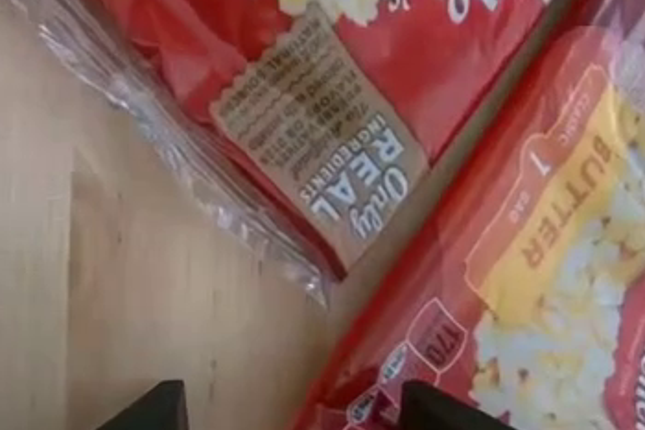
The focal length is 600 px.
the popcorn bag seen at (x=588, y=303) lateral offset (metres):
right 0.062
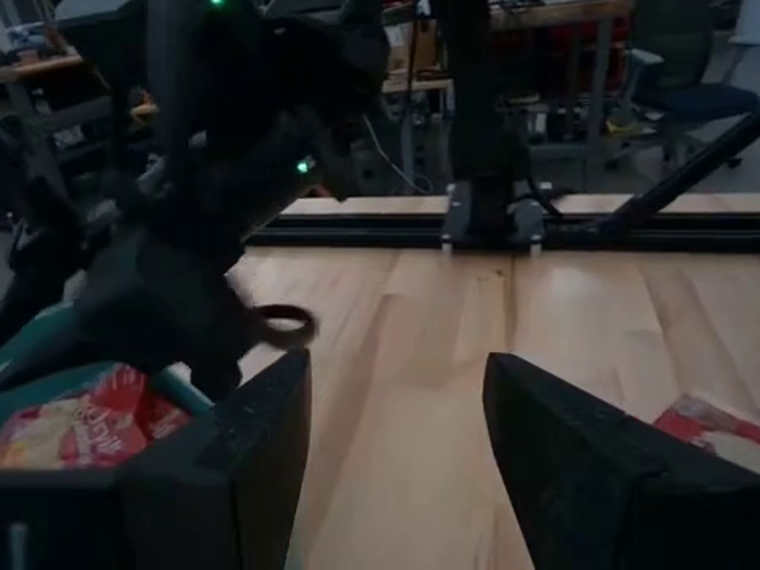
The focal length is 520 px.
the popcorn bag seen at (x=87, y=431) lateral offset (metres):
left 0.170
